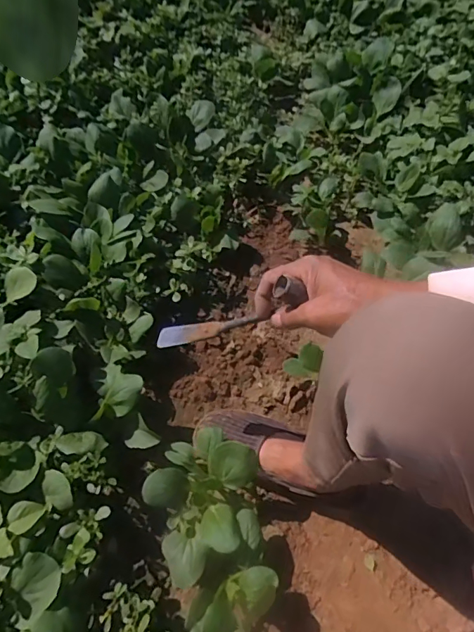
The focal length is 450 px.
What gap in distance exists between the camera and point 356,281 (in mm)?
376

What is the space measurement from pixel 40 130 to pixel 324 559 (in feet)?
3.026

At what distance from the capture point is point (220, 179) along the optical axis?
90.8 centimetres

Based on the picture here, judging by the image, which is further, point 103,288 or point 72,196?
point 72,196

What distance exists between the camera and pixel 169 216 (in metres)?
0.819

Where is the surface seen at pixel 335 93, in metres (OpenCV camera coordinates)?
(0.230, -0.523, 1.053)

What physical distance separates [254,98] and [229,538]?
914 mm

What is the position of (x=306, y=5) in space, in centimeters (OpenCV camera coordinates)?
(19.8, -88.4, 128.0)

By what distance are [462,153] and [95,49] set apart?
0.850 metres

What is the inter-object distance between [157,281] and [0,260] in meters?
0.243

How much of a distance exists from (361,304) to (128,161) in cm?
66.4

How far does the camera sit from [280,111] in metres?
1.076

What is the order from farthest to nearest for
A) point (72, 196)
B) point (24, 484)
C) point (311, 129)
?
point (311, 129) > point (72, 196) > point (24, 484)

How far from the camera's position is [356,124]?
1.030 metres

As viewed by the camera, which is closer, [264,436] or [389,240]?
[264,436]

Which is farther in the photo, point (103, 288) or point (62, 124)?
point (62, 124)

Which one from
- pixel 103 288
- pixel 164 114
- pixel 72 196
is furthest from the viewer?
pixel 164 114

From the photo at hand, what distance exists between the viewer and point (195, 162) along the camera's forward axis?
0.909 meters

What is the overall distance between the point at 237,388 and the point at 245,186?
0.420 meters

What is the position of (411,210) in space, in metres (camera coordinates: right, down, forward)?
(0.334, -0.202, 0.861)

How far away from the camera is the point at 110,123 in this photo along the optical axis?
3.039ft

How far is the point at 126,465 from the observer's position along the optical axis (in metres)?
0.645

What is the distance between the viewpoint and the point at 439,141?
3.102ft
